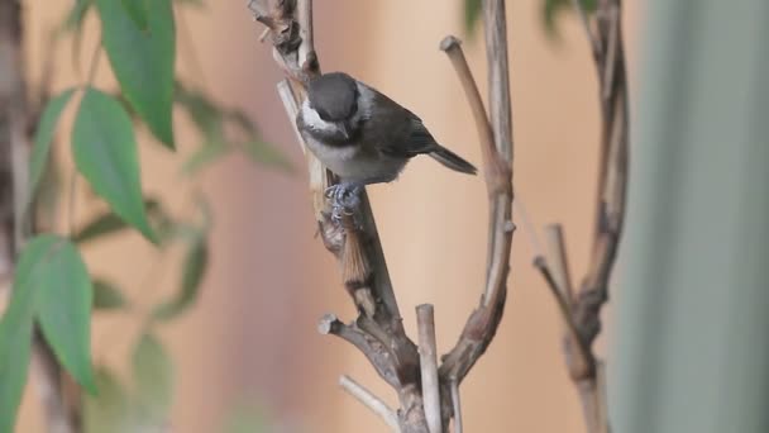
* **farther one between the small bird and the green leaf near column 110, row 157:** The small bird.
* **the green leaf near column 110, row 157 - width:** 2.6cm.
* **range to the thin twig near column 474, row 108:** 57.7cm.
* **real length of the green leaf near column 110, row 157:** 7.0cm.
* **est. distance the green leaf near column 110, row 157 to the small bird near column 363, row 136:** 18.3cm.
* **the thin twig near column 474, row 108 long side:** 6.6cm.
